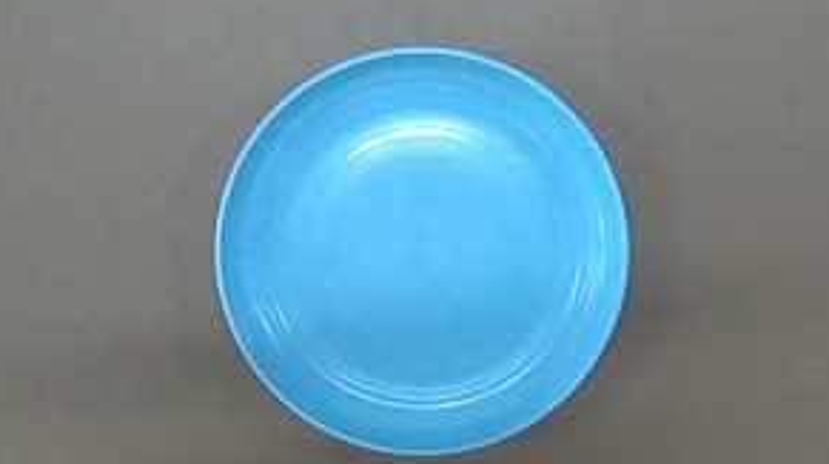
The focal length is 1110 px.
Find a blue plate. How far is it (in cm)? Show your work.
Position in the image: (423, 226)
Edge pixels: (217, 251), (628, 251)
Span in pixels = 628 − 217 = 411 px
Real span ≈ 19.6 cm
Distance = focal length × real span / span in pixels = 1110 × 19.6 / 411 = 52.9 cm
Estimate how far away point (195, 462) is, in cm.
56.0
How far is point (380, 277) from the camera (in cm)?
54.7
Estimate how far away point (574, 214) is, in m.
0.542
